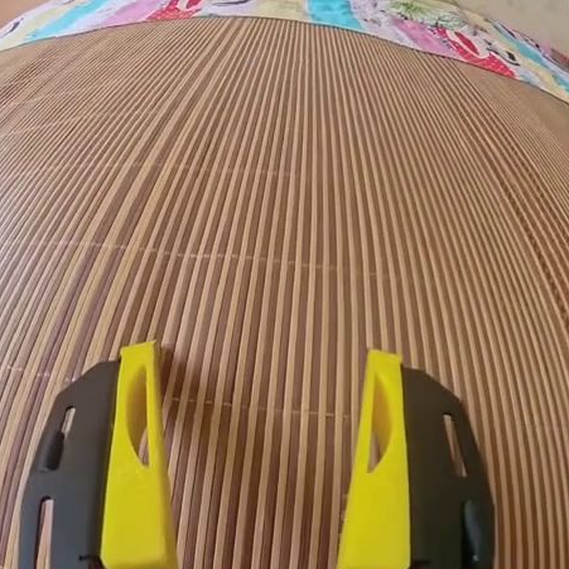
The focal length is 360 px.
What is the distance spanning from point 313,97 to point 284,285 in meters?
0.242

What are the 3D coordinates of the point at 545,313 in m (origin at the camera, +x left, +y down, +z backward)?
(-0.172, 0.011, -0.199)

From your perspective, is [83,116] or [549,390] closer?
[549,390]

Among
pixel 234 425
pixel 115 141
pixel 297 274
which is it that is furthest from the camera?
pixel 115 141

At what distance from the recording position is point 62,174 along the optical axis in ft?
0.768

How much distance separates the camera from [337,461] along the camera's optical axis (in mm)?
130

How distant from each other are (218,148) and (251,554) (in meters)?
0.258

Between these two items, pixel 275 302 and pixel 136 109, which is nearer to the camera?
pixel 275 302

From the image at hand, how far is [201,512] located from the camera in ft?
0.366

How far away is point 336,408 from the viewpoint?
0.476ft

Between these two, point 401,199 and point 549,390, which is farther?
point 401,199

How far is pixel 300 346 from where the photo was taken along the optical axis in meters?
0.162

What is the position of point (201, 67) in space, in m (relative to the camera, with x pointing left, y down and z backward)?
(0.090, -0.251, -0.368)

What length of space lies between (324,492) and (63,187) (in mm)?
254

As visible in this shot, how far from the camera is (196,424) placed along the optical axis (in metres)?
0.134

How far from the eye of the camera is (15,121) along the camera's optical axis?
30.2 centimetres

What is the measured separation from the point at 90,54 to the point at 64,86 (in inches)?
4.69

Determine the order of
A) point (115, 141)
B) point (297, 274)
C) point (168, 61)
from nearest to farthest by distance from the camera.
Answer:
point (297, 274) → point (115, 141) → point (168, 61)

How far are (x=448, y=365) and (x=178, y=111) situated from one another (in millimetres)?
291

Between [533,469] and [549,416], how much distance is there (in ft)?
0.113

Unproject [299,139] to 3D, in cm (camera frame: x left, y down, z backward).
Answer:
(-1.3, -11.6, -27.7)

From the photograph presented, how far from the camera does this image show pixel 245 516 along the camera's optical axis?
0.369ft

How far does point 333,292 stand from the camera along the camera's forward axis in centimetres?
18.5
